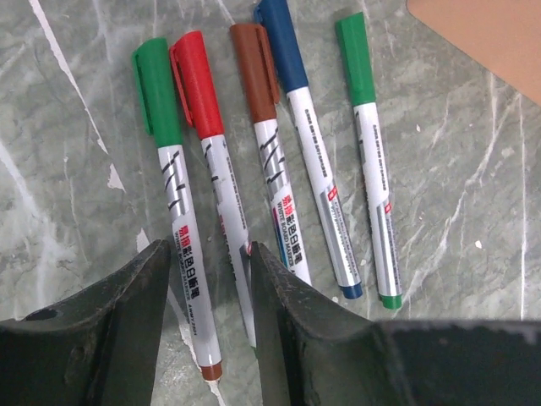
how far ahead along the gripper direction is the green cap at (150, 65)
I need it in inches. roughly 1.9 inches
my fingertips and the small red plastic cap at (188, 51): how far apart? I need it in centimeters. roughly 7.8 centimeters
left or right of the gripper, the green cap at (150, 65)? left
